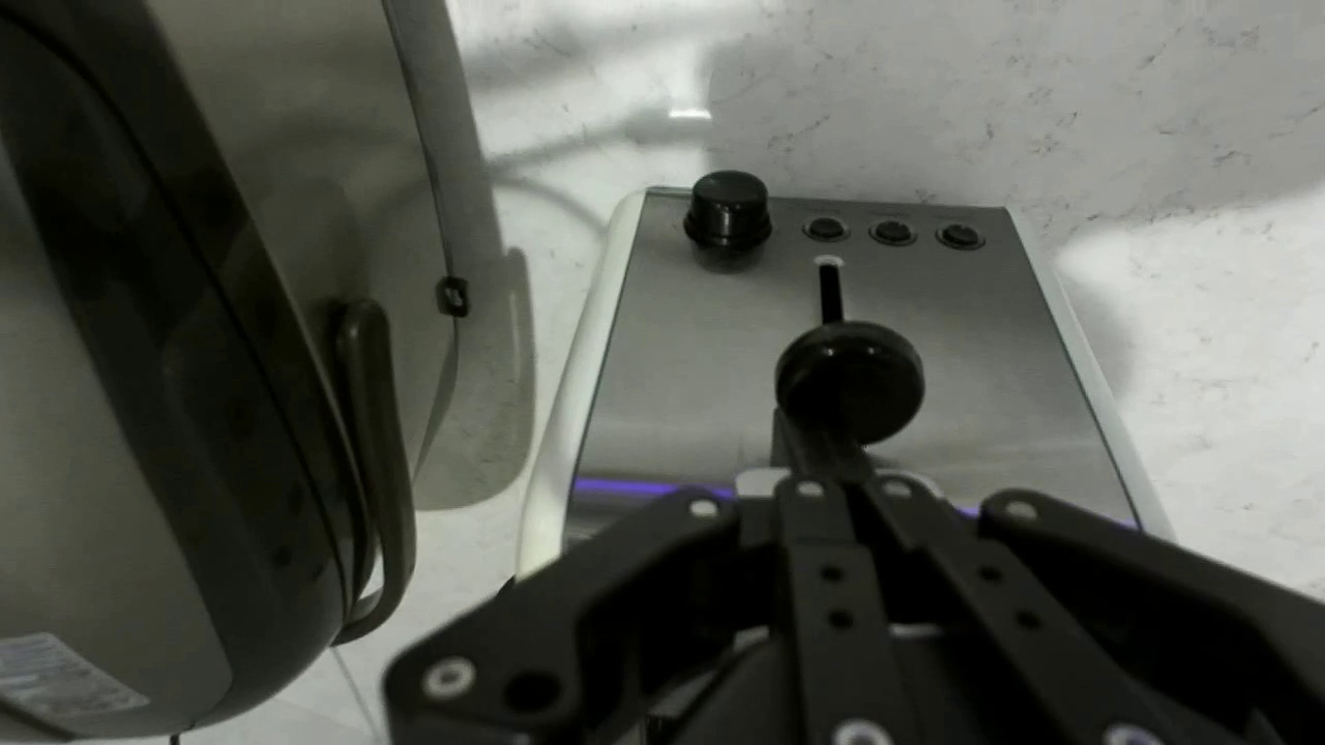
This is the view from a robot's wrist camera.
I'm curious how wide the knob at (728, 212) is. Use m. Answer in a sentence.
The estimated width of the knob at (728, 212) is 0.027 m.
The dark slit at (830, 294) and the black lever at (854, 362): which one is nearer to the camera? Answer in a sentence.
Weighing the dark slit at (830, 294) against the black lever at (854, 362) for camera distance, the nearer is the black lever.
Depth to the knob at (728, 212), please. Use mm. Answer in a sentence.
Along the camera's viewing axis, the knob at (728, 212) is 244 mm out.
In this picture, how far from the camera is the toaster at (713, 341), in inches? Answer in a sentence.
The camera sees the toaster at (713, 341) at a depth of 8.6 in.
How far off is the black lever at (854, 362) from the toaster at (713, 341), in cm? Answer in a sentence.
Measured point to point, the toaster at (713, 341) and the black lever at (854, 362) are 6.3 cm apart.
